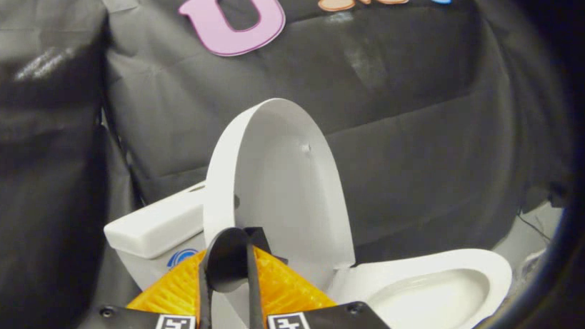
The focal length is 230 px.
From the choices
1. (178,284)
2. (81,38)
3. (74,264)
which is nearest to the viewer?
(178,284)

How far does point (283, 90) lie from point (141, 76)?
1.462 feet

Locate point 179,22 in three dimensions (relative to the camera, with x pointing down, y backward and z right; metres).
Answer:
(-0.519, -0.540, -0.318)

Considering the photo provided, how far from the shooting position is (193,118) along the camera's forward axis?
0.606 m

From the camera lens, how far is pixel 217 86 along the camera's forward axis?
59.2 cm

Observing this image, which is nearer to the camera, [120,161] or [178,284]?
[178,284]

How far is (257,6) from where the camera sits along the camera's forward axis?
51.5cm

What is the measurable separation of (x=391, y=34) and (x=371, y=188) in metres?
0.497

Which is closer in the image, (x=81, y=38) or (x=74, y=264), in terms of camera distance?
(x=74, y=264)

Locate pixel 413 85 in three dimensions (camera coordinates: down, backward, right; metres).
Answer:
(-0.240, -0.558, 0.354)

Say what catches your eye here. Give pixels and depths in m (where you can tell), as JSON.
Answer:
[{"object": "black cloth wall", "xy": [401, 110], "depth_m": 0.577}, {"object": "toilet lid", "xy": [276, 181]}, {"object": "cistern", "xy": [155, 228]}]

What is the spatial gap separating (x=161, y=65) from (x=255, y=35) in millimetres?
306

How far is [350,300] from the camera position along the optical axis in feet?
1.140

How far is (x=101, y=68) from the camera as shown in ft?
1.684

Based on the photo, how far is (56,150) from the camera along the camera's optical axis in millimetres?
315

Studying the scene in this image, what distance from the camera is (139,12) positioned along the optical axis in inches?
20.05

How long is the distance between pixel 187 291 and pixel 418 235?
751 mm

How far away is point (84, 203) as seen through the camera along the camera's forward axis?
36.7 cm
